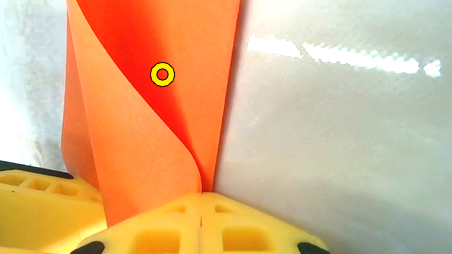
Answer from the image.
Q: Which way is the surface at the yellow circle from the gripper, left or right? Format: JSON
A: {"result": "left"}
